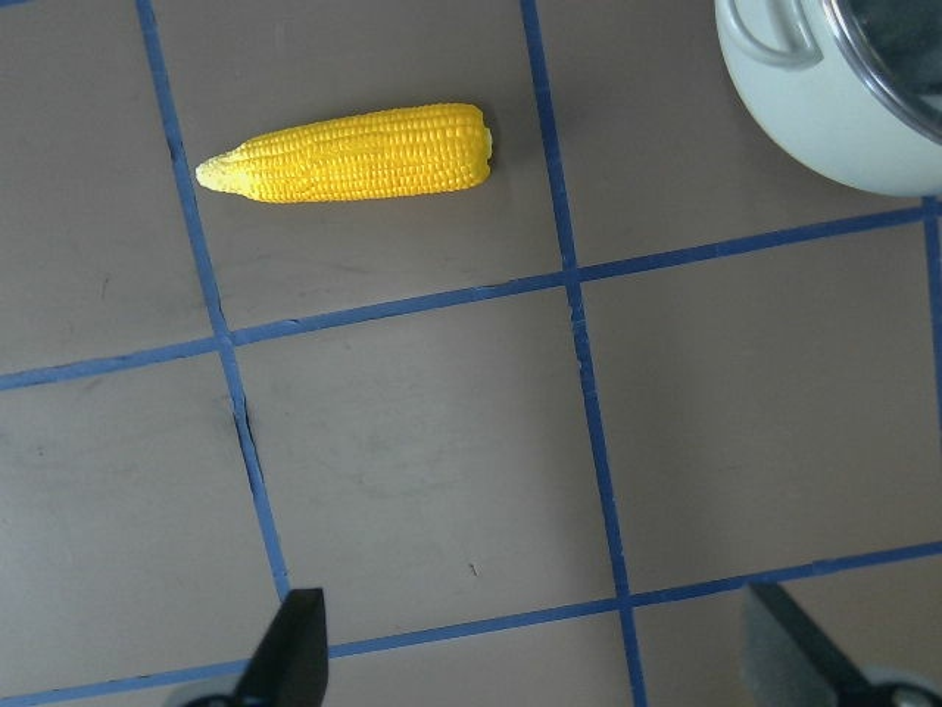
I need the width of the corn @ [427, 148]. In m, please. about 0.048 meters
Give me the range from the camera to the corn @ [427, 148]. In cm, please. about 40.2 centimeters
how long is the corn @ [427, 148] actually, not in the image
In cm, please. about 18.5 centimeters
